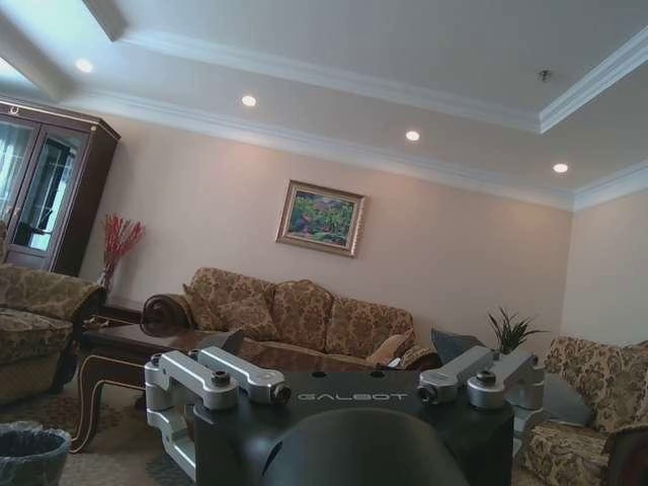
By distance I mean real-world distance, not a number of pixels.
The vector from the point at 90,47 to the point at 293,31 has a length of 1.83 m.
A string stretched from the point at 572,215 to the point at 56,45 would measure 5.20 m.
The actual distance between the point at 322,146 and the point at 546,323 is close to 2.90 m.
The point at 56,45 is at a depth of 3.38 m.
In this image, the depth of the point at 210,250 is roughly 3.93 m.
